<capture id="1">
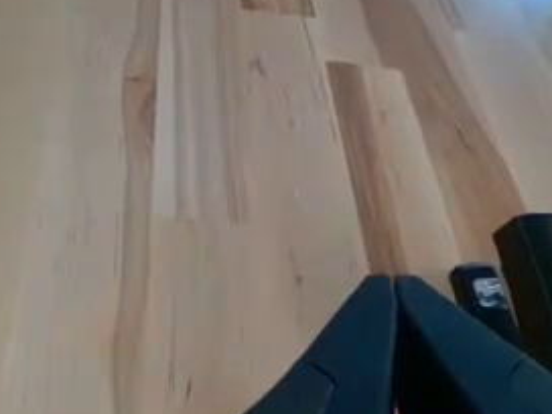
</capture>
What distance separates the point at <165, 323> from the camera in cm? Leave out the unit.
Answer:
23.6
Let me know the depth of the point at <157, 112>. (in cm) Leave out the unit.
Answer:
30.2
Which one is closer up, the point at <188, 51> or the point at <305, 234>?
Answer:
point at <305, 234>
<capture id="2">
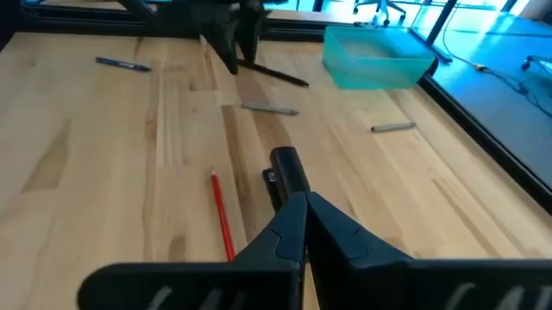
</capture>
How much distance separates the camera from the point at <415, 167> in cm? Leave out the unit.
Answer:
39.5
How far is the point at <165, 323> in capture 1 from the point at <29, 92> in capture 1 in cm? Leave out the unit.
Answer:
12.9
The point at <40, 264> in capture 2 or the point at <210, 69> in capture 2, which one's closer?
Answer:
point at <40, 264> in capture 2
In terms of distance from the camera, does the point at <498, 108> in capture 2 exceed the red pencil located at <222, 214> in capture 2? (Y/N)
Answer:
Y
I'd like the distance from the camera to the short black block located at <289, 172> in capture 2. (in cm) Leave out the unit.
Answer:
28.7
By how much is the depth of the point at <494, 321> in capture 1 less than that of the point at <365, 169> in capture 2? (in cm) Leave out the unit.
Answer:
12.1
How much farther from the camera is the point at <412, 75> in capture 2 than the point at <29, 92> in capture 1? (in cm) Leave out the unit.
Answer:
23.0
